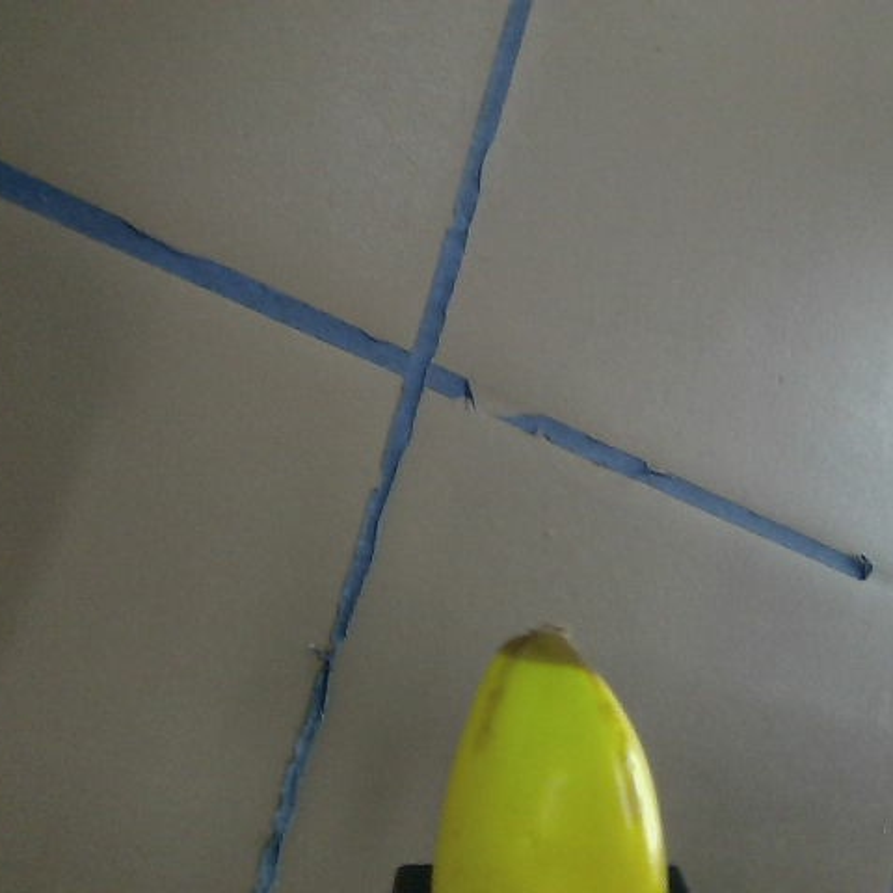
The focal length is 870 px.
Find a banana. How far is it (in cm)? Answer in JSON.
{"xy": [549, 810], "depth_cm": 13.0}
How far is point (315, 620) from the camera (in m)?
0.31
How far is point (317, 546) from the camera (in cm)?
30.9
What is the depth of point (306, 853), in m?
0.31
